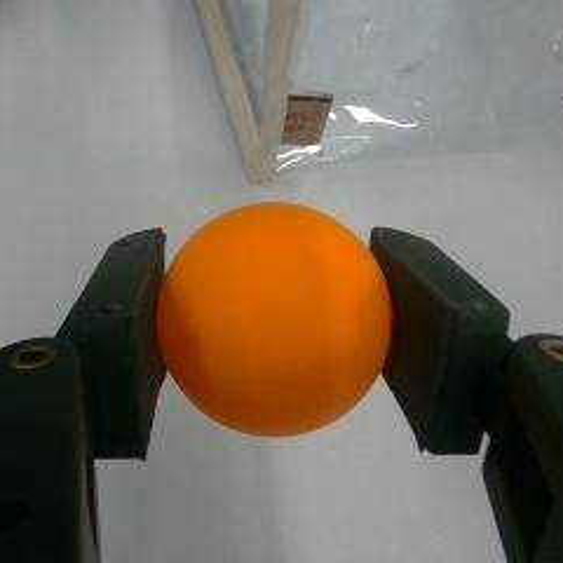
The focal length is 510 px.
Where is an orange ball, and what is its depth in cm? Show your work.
Position in the image: (275, 299)
Edges: (274, 205), (274, 435)
Size in the image = 435 − 205 = 230 px
True size ≈ 4.3 cm
Depth = focal length × true size ÷ size in the image = 510 × 4.3 ÷ 230 = 9.5 cm
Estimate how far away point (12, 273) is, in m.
0.25
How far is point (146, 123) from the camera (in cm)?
25.9
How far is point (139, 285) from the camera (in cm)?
8.7
